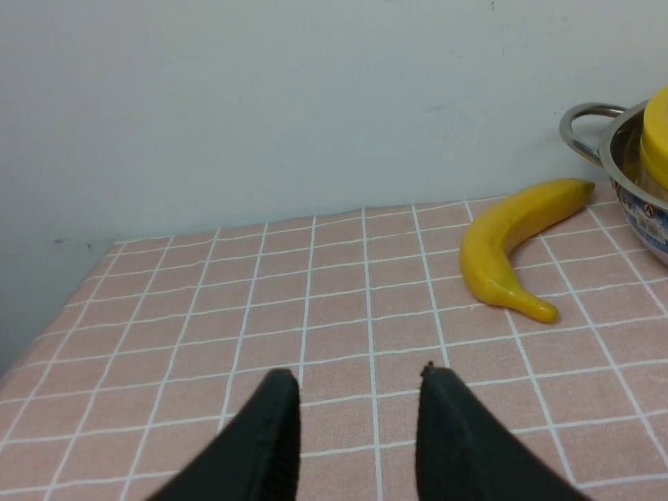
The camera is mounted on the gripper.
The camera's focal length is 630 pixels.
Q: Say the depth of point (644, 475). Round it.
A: Approximately 29 cm.
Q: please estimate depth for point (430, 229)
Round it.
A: Approximately 51 cm.
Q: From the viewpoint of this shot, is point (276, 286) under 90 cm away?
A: Yes.
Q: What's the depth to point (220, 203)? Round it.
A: Approximately 59 cm.
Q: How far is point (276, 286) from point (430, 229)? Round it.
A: Approximately 13 cm.
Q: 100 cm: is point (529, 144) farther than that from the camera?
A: No.
